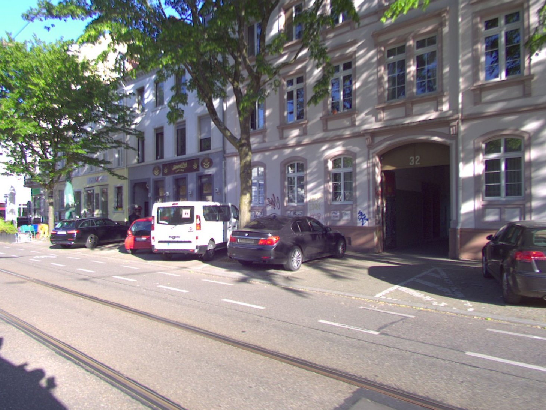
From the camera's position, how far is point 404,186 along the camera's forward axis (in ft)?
55.4

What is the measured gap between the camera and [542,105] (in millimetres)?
11458

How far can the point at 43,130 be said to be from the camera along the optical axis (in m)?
18.4

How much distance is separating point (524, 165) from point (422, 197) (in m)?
7.04

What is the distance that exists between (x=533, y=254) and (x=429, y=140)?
7498mm

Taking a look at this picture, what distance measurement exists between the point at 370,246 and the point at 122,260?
30.5ft

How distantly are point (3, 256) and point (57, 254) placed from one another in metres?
2.09

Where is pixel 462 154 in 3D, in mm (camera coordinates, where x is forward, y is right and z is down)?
(12671, 5983, -1557)

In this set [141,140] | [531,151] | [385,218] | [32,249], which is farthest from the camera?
[141,140]

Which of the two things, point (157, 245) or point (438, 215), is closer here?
point (157, 245)

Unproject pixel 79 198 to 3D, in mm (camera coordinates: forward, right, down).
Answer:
(30177, -16420, -512)

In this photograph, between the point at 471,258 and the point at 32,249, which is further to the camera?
the point at 32,249

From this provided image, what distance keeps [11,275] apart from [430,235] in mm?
18568

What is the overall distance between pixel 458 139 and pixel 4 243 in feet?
80.3

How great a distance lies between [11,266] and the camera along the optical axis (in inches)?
439

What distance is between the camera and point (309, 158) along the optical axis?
16.1 metres

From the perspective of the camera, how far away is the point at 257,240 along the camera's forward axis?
9.85m

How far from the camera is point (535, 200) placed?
1158cm

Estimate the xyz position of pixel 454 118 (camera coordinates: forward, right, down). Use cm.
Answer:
(1259, 570, -266)

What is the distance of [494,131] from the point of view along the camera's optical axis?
480 inches

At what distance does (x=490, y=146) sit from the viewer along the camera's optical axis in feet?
42.0

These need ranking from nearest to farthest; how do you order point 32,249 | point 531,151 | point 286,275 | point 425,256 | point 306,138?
1. point 286,275
2. point 531,151
3. point 425,256
4. point 306,138
5. point 32,249

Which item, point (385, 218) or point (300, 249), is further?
point (385, 218)
